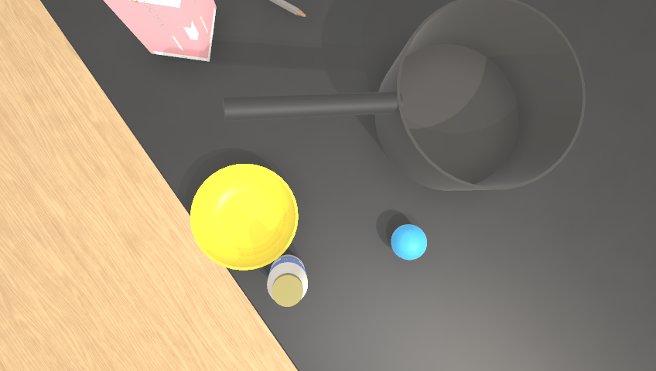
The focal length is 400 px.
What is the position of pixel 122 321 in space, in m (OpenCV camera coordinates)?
(-0.656, 0.434, 1.281)

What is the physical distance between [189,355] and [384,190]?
1.090m

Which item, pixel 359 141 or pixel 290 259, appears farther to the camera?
pixel 359 141

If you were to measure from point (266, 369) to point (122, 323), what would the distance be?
48.5cm

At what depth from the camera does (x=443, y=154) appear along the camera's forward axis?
512 mm

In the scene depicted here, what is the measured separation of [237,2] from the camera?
0.499 m

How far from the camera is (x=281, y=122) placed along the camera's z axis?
1.633 feet

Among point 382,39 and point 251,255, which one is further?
point 382,39

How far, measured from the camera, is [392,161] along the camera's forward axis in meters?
0.504

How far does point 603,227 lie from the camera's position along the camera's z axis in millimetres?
534

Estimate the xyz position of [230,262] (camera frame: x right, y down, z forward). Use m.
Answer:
(-0.112, 0.088, 0.457)

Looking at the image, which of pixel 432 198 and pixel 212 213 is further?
pixel 432 198

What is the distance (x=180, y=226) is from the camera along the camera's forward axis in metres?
1.313

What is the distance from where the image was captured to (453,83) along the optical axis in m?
0.518

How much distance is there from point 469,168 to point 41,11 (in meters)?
1.466

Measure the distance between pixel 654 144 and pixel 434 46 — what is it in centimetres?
33.3

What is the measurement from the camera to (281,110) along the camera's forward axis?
0.363 m
